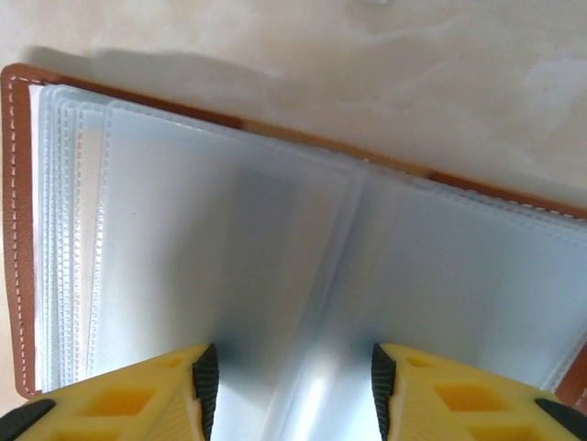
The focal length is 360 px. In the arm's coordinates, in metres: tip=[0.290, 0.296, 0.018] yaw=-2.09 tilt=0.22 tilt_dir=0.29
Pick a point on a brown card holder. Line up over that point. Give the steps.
Brown card holder: at (19, 77)
Spot straight below the gripper: (300, 342)
Gap right in the image ≈ -0.072 m
Gap up in the image ≈ 0.071 m
Image right, in the arm's axes = (cos(yaw), sin(yaw)) = (cos(-2.09), sin(-2.09)) = (-0.496, -0.868)
Image up, in the arm's axes = (-sin(yaw), cos(yaw)) = (0.868, -0.496)
Move = gap right * image right + gap up * image up = -0.072 * (-0.496, -0.868) + 0.071 * (0.868, -0.496) = (0.097, 0.027) m
New position = tip + move = (0.290, 0.296) + (0.097, 0.027) = (0.387, 0.323) m
Distance to move = sqrt(0.097^2 + 0.027^2) = 0.101 m
Lined up before the move (within 0.02 m)? 0.101 >= 0.02, so no
